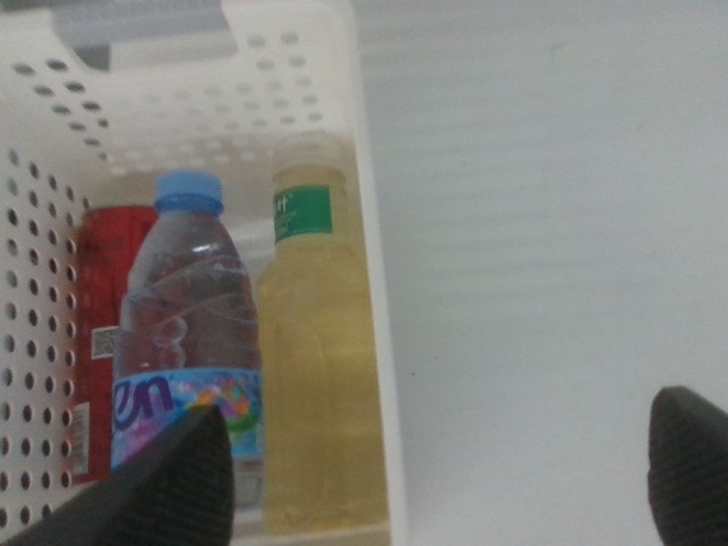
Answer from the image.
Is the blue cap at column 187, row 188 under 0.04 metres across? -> Yes.
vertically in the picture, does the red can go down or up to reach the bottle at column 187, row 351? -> Down.
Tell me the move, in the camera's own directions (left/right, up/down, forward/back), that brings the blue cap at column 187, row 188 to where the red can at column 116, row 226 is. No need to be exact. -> 0.05 metres left / 0.02 metres down / 0.04 metres forward.
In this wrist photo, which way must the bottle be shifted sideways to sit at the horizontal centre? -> Right.
